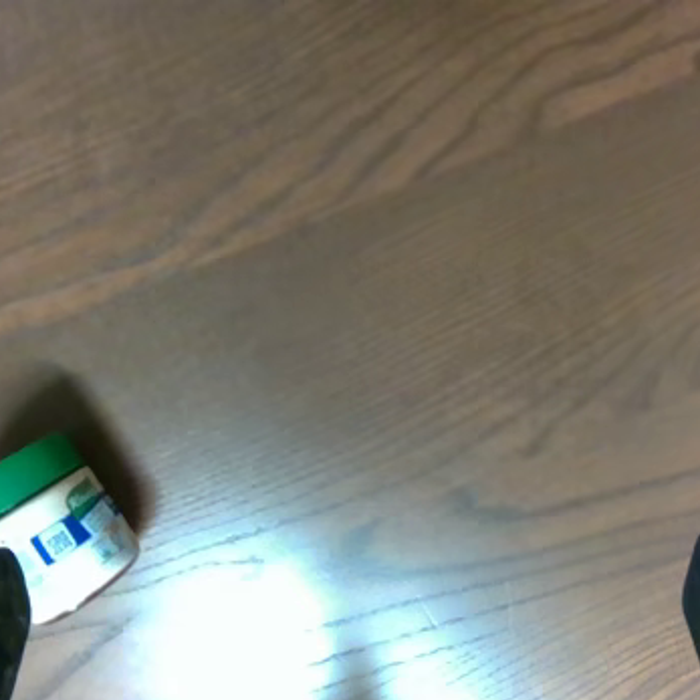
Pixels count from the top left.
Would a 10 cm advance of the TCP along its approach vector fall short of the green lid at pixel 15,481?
yes
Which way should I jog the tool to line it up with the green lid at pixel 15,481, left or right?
Left, I think.
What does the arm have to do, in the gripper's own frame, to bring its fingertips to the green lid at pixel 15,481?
Move the gripper 16.7 cm to the left, 12.0 cm down and 20.1 cm forward.
